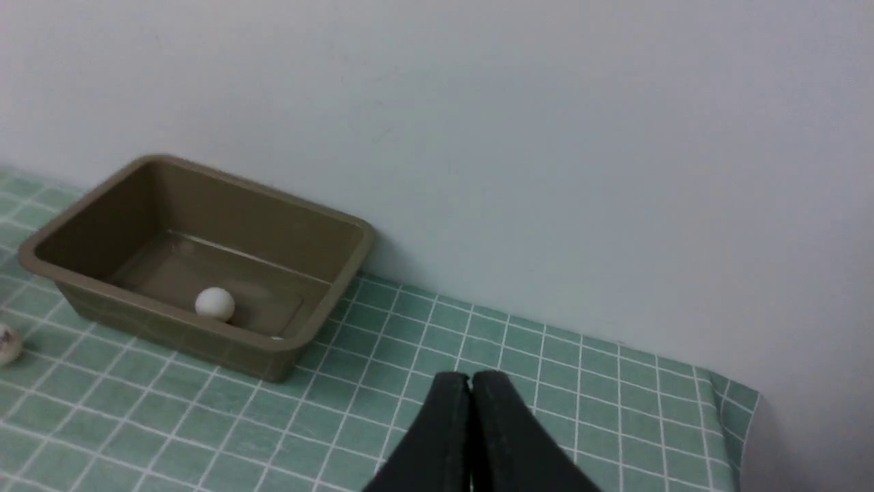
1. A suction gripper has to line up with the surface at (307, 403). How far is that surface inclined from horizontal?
about 0°
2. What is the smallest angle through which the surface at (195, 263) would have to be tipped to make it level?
about 1°
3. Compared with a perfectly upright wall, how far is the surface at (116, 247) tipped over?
about 9°
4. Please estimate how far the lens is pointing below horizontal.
about 38°
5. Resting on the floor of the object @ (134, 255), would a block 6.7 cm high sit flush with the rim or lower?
yes
